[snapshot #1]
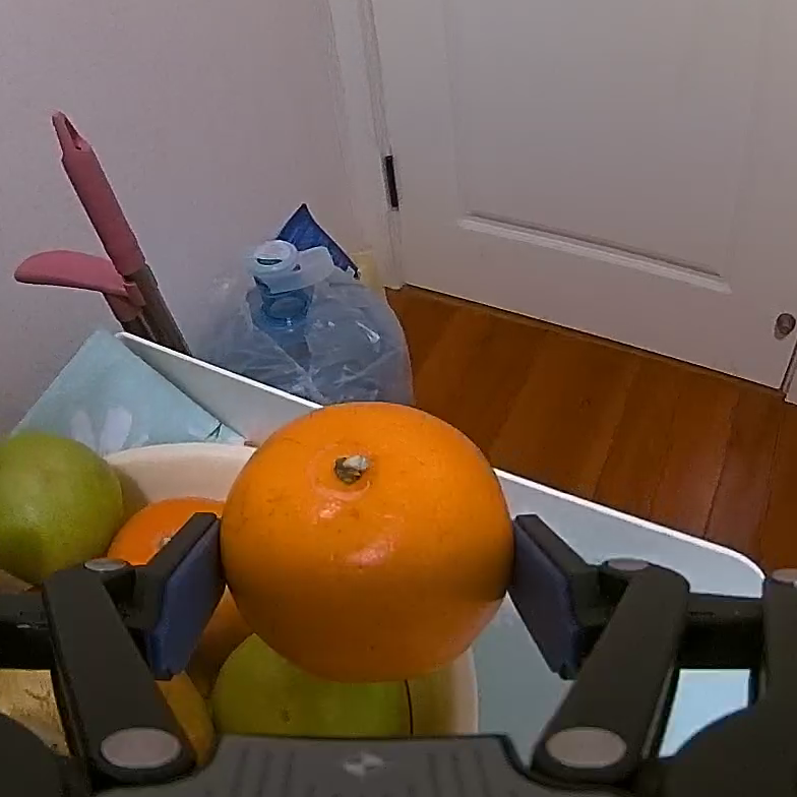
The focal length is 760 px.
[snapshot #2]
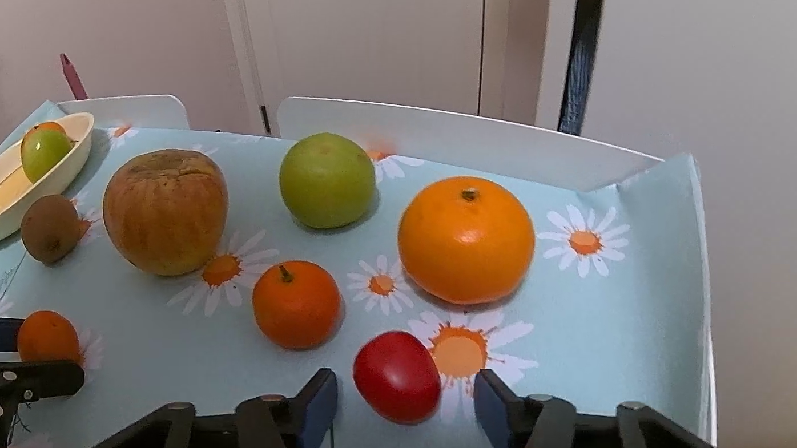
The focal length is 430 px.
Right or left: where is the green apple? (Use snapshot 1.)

left

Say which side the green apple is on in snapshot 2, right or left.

left

